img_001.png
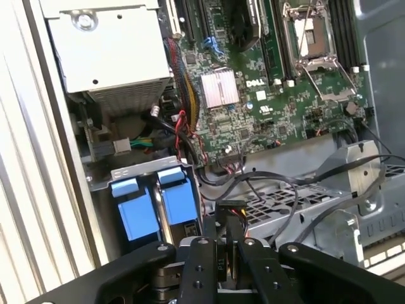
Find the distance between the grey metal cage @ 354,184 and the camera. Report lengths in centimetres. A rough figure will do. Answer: 29
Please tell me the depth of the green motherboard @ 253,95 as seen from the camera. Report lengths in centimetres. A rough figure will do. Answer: 34
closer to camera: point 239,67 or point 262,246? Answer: point 262,246
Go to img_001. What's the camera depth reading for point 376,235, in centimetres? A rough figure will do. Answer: 30
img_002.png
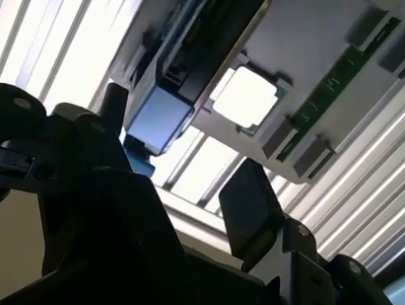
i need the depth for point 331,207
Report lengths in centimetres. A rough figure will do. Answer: 40
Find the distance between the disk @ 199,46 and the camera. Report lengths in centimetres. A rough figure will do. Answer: 16
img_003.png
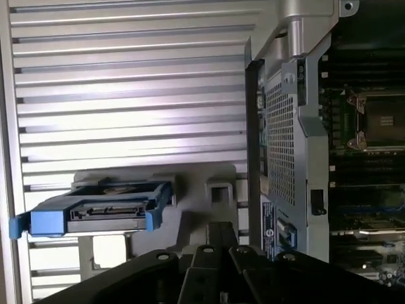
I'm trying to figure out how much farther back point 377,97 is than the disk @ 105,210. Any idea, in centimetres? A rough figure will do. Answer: 13
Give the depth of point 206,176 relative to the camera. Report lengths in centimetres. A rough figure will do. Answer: 38
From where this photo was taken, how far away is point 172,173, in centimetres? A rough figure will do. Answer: 38
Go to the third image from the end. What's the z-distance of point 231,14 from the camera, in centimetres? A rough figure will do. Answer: 30
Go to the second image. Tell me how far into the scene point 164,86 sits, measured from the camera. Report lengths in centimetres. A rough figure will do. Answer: 17
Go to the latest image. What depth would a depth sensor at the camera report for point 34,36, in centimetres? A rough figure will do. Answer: 37
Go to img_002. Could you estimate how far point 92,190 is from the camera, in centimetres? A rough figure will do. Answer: 9
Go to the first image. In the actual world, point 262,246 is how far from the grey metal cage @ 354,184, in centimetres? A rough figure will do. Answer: 23
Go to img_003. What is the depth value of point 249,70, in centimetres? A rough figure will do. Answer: 36
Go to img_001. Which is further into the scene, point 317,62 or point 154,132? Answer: point 317,62
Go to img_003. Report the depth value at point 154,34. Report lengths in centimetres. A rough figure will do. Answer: 37
